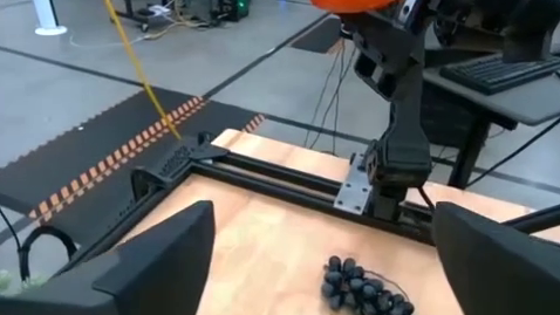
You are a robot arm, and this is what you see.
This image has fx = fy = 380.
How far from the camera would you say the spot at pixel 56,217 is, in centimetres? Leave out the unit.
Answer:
180.7
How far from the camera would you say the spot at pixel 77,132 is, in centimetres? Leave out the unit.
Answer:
244.3
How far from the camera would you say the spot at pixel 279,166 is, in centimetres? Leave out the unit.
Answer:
73.6
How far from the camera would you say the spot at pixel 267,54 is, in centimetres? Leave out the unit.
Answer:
392.0
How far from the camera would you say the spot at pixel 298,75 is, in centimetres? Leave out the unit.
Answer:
348.4
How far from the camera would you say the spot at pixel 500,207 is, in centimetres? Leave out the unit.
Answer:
68.7
